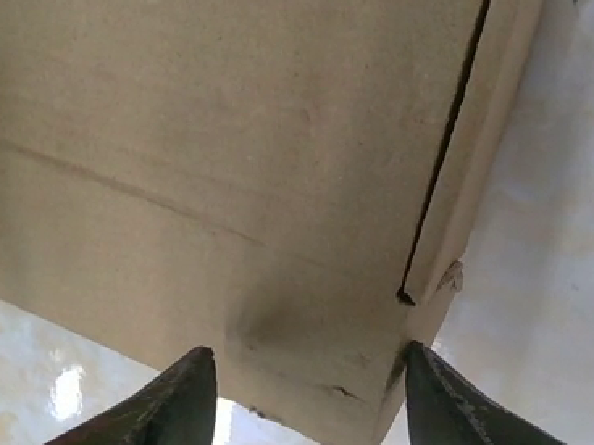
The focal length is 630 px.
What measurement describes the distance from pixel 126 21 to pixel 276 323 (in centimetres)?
7.5

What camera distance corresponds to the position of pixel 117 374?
0.812ft

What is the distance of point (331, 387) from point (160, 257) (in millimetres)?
53

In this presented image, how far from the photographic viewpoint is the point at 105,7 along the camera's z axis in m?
0.145

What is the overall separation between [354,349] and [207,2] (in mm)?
80

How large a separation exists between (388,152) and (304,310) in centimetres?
4.2

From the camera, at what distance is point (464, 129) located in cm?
11.8

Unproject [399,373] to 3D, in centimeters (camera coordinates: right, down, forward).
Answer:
(2.4, 3.5, 14.3)

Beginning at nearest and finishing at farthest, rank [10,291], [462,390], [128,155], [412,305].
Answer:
[462,390]
[412,305]
[128,155]
[10,291]

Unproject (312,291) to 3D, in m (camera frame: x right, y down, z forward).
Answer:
(0.004, 0.015, 0.141)

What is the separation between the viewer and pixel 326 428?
0.151 metres

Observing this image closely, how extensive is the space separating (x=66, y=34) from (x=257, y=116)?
5.2 cm

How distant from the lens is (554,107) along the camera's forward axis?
0.518 ft

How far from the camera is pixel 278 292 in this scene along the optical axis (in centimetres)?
14.5

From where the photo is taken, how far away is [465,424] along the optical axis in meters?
0.093

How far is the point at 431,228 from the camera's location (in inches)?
4.92

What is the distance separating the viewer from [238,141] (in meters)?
0.138

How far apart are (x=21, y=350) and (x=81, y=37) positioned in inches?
6.55

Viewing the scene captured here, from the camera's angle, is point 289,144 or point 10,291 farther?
point 10,291

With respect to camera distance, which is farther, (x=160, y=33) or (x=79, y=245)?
(x=79, y=245)

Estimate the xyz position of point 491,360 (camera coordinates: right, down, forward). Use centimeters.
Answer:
(5.7, 4.0, 18.0)

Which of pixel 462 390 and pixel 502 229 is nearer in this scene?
pixel 462 390

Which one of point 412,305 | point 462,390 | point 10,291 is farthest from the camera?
point 10,291
